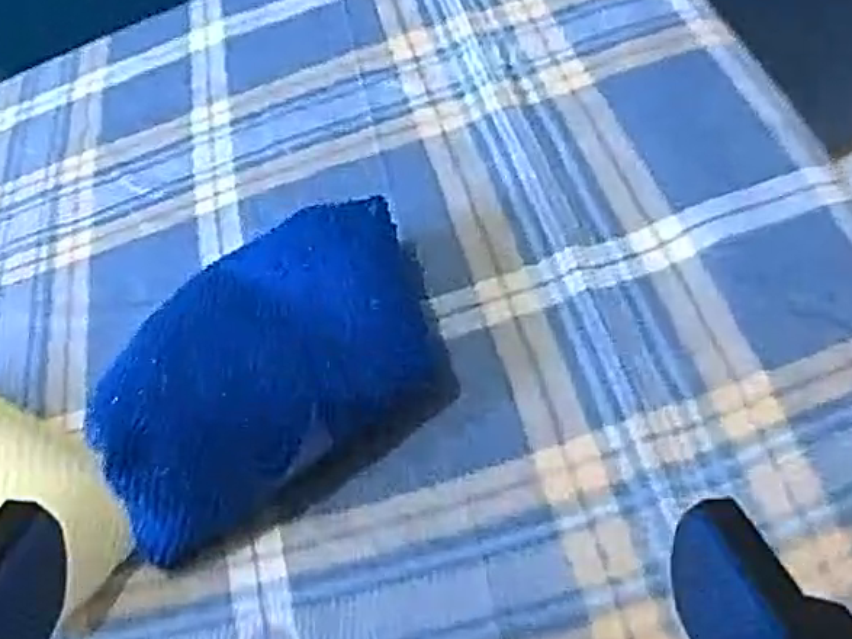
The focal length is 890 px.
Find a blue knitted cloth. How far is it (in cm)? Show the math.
Location: (301, 342)
Endpoints: (107, 477), (410, 266)
Size in pixels = √((410 − 107)² + (477 − 266)²) = 369 px
Actual size ≈ 7.7 cm
Distance = focal length × actual size ÷ size in pixels = 890 × 7.7 ÷ 369 = 18.6 cm
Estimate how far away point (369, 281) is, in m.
0.187
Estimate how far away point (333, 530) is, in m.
0.178
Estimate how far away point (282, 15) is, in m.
0.306
